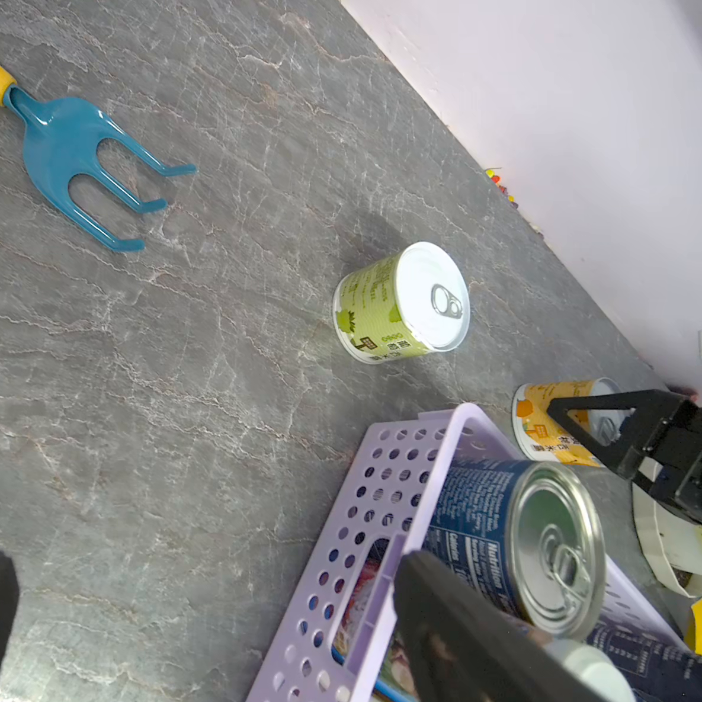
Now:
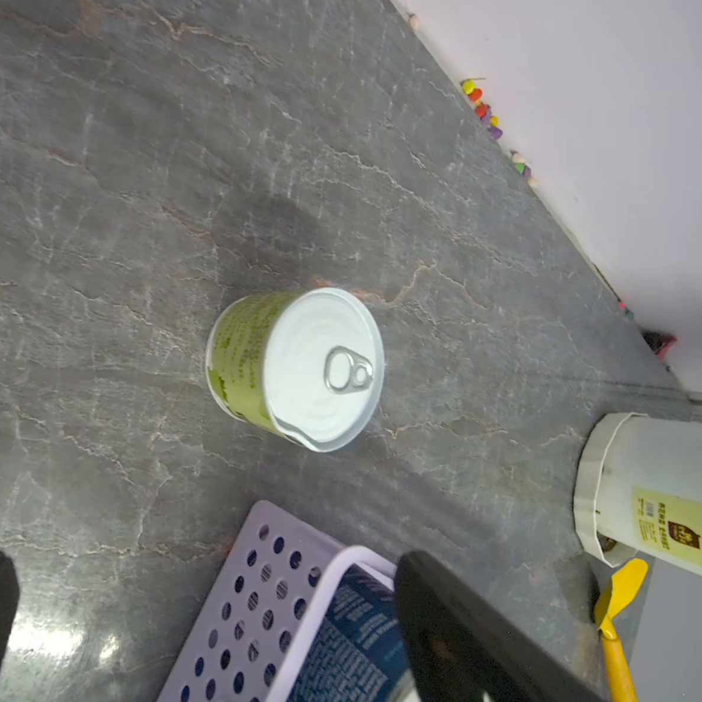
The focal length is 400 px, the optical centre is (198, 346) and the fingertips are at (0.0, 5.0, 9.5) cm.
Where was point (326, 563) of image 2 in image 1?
[448, 423]
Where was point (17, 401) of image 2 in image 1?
[220, 304]
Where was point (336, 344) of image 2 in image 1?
[436, 282]
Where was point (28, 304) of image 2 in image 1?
[230, 245]
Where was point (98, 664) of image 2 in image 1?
[259, 526]
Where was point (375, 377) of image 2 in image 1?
[464, 312]
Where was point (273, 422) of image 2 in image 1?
[403, 320]
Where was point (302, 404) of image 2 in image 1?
[419, 316]
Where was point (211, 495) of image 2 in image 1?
[338, 411]
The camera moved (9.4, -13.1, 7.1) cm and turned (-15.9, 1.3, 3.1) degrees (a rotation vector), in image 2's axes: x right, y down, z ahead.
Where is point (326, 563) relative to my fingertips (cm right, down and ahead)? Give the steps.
Match in image 1: (448, 423)
Lens distortion: small
Without the rotation = (448, 423) rotated by (15.9, -1.3, -3.1) degrees = (434, 298)
Disparity in y = 298 − 563 = -265 px
Pixels from centre = 298 − 346 = -48 px
Depth = (focal length × move down − pixels from centre × move ahead) / disparity = (400 × (-13.1) − (-48) × 7.1) / (-265) = (-5240 − (-340.8)) / (-265) = -4899.2 / (-265) = 18.5 cm
Right of the camera ≈ 5.9 cm
Down from the camera ≈ 9.4 cm
From the fingertips = (right, down, depth) − fingertips = (5.9, 9.4, 18.5) − (0.0, 5.0, 9.5) = (5.9, 4.4, 9.0) cm
Is that point where the fingertips would close? no
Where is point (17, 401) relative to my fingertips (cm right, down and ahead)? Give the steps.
Match in image 1: (220, 304)
Lens distortion: small
Without the rotation = (220, 304) rotated by (15.9, -1.3, -3.1) degrees = (206, 184)
Disparity in y = 184 − 401 = -217 px
Pixels from centre = 184 − 346 = -162 px
Depth = (focal length × move down − pixels from centre × move ahead) / disparity = (400 × (-13.1) − (-162) × 7.1) / (-217) = (-5240 − (-1150.2)) / (-217) = -4089.8 / (-217) = 18.8 cm
Right of the camera = (x − centre x) × depth / focal length = (17 − 198) × 18.8 / 400 = -8.5 cm
Down from the camera = (y − centre y) × depth / focal length = (401 − 346) × 18.8 / 400 = 2.6 cm
From the fingertips = (right, down, depth) − fingertips = (-8.5, 2.6, 18.8) − (0.0, 5.0, 9.5) = (-8.5, -2.4, 9.3) cm
Is that point where the fingertips would close? no
